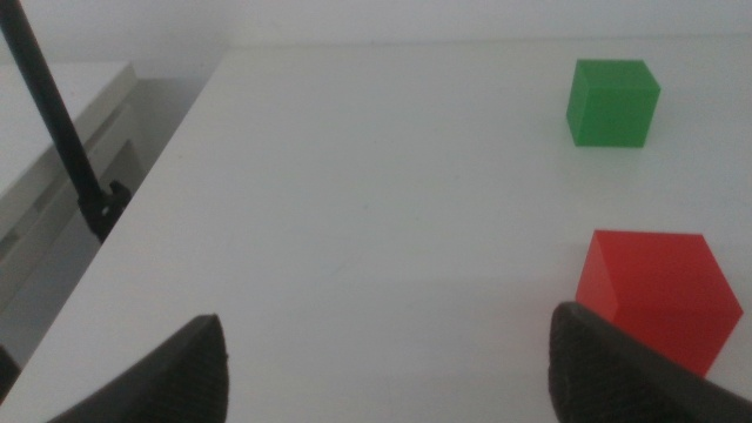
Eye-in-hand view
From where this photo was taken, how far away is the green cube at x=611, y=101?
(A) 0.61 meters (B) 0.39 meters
B
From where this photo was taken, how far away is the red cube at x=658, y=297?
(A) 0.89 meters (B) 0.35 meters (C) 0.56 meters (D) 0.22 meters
D
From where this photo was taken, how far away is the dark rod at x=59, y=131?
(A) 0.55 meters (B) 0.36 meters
B
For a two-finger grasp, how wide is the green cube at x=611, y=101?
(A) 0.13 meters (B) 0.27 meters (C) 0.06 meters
C
